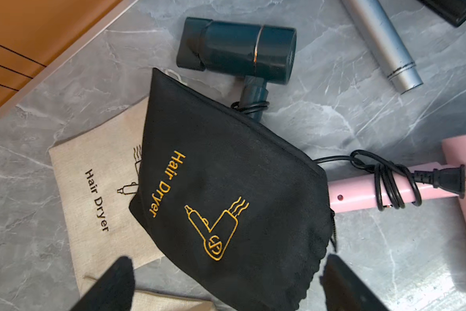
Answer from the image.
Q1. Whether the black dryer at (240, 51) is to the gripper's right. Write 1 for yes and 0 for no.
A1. 1

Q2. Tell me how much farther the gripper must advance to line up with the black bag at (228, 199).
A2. 0.16 meters

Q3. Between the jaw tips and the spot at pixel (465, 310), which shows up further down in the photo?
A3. the spot at pixel (465, 310)

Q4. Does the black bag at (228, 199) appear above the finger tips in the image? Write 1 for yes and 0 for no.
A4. 1

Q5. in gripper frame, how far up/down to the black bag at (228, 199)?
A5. 0.11 meters down

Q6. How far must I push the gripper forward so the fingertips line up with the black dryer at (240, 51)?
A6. 0.26 meters

